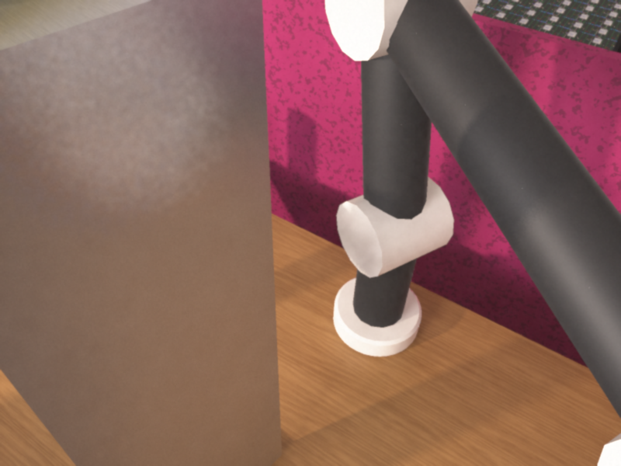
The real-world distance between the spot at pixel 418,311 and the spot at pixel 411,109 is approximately 0.332 meters.
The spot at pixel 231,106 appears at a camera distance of 0.270 meters.
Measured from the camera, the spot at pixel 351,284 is 0.773 meters away.
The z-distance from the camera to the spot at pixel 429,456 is 0.639 meters.
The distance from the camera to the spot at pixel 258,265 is 0.370 meters.
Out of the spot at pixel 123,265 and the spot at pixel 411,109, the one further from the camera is the spot at pixel 411,109.
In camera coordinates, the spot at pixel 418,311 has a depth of 0.743 meters.
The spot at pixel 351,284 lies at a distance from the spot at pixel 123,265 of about 0.526 meters.
